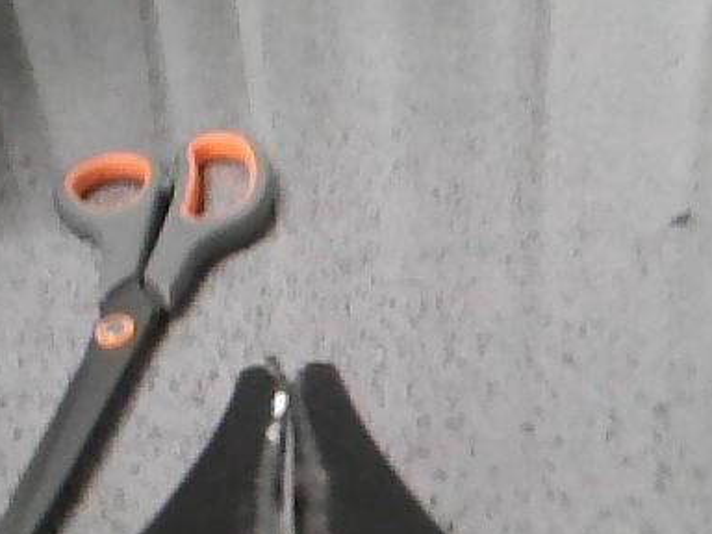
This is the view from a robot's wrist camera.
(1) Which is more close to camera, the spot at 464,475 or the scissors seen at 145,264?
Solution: spot at 464,475
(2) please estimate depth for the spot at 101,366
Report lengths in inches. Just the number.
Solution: 9
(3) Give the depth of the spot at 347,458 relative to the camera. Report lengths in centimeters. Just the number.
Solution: 9
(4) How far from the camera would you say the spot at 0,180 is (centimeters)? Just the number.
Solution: 34
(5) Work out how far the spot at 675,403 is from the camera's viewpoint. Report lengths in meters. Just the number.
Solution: 0.23
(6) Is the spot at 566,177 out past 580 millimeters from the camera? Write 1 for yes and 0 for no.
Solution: 0
